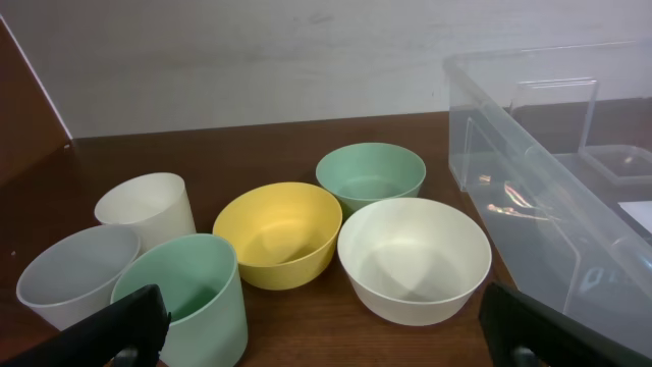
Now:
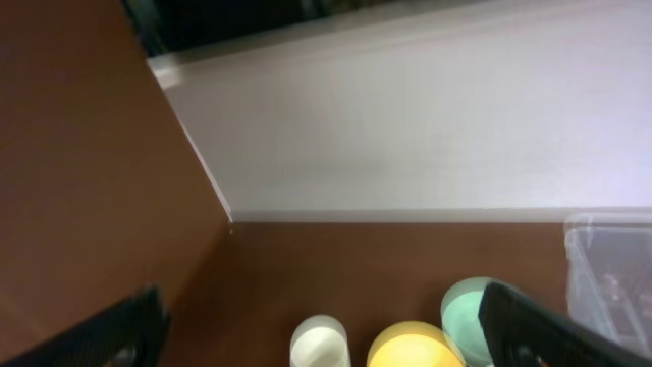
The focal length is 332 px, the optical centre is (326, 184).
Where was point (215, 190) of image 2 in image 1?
[42, 96]
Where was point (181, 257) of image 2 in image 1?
out of view
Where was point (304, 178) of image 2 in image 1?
[164, 76]
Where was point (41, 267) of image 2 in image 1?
out of view
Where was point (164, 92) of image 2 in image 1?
out of view
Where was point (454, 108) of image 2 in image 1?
out of view
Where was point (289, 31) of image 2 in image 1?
out of view
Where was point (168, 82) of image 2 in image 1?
out of view
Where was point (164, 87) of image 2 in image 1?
out of view
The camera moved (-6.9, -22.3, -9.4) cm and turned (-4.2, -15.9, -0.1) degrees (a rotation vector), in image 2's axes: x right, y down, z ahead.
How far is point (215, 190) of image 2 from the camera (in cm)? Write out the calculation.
In image 1: (42, 96)
Lens distortion: small
Corrected for the turn = (42, 96) rotated by (4.2, 15.9, 0.1) degrees = (170, 86)
Shift in y = 86 − 190 = -104 px
Pixels from centre = 86 − 184 = -98 px
Depth = (focal length × move down − pixels from centre × move ahead) ÷ shift = (332 × (-22.3) − (-98) × (-9.4)) ÷ (-104) = (-7403.6 − 921.2) ÷ (-104) = -8324.8 ÷ (-104) = 80.0 cm
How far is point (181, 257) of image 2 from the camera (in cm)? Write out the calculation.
In image 1: out of view, so can't triangulate
Depth by eye ≈ 68.8 cm
